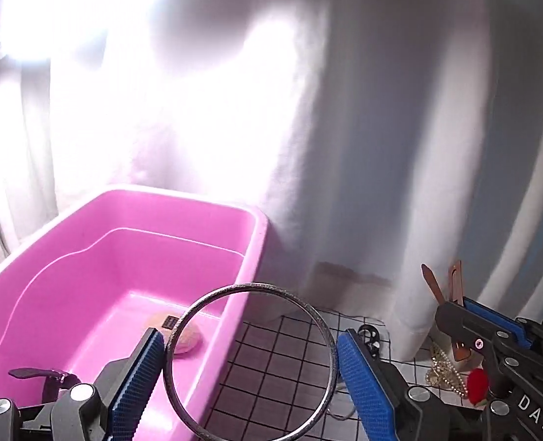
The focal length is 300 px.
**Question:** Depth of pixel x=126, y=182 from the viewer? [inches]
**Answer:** 15.5 inches.

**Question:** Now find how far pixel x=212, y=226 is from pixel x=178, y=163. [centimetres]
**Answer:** 13.4 centimetres.

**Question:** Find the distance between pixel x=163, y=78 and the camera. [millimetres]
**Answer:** 357 millimetres.

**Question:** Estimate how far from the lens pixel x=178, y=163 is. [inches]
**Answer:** 17.7 inches.

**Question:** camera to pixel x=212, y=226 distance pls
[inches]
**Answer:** 15.4 inches.

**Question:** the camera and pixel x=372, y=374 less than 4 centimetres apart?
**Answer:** No.

